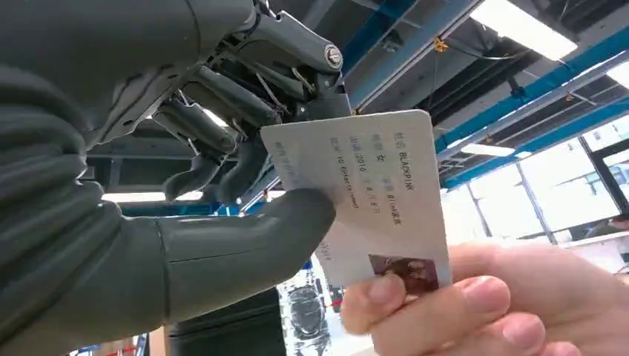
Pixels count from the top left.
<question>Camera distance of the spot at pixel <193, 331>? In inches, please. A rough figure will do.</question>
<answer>Looks like 19in.</answer>
